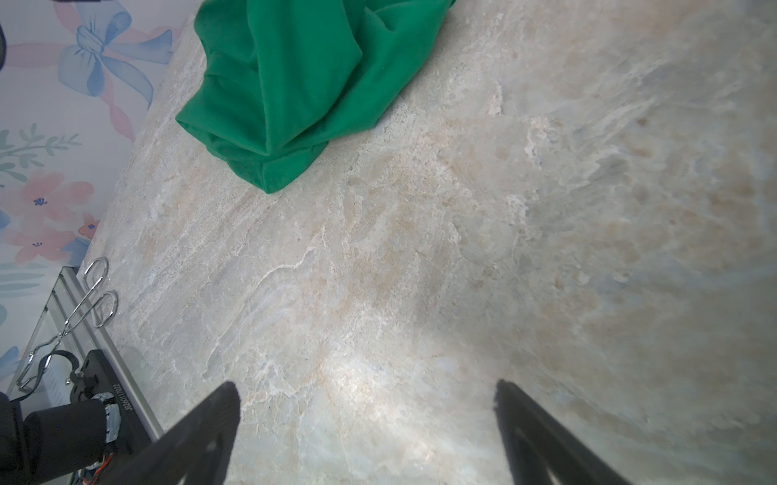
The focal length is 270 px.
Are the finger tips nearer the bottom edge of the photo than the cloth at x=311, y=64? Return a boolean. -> true
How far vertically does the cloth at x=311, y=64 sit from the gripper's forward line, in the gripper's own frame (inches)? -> up by 4.1
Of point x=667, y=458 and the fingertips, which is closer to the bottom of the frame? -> point x=667, y=458
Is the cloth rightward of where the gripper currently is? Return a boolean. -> false
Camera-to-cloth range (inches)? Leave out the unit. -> 8.0
